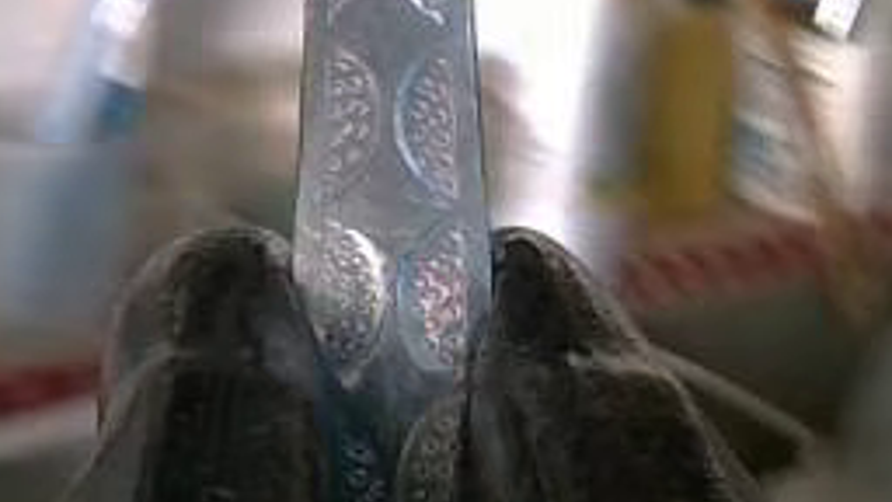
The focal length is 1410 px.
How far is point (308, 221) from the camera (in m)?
0.099
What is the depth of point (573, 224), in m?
0.501
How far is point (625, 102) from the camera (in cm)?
51.0
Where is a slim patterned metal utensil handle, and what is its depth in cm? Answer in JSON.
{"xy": [391, 224], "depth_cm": 9.7}
